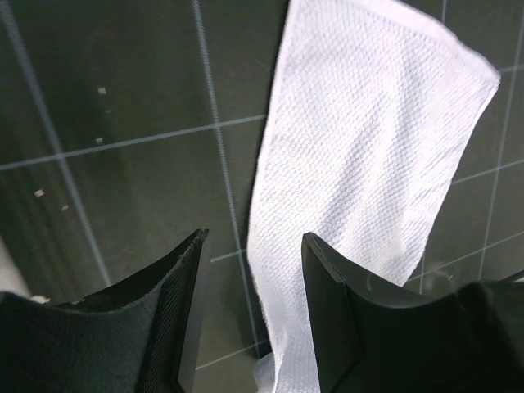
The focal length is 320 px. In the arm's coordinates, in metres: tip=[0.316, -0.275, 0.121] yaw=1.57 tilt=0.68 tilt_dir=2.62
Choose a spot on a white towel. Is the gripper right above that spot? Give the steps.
White towel: pixel (368, 164)
Spot straight below the gripper: (204, 183)
Gap right in the picture ≈ 0.147 m
Gap up in the picture ≈ 0.006 m
Picture right, in the arm's axes = (cos(yaw), sin(yaw)) = (cos(1.57), sin(1.57)) = (0.001, 1.000)
Picture up, in the arm's axes = (-sin(yaw), cos(yaw)) = (-1.000, 0.001)
Move = gap right * picture right + gap up * picture up = 0.147 * (0.001, 1.000) + 0.006 * (-1.000, 0.001) = (-0.006, 0.147) m
Goal = tip + move = (0.316, -0.275) + (-0.006, 0.147) = (0.310, -0.128) m
Distance to move = sqrt((-0.006)^2 + 0.147^2) = 0.147 m
Lined up (within 0.02 m)? 0.147 >= 0.02, so no
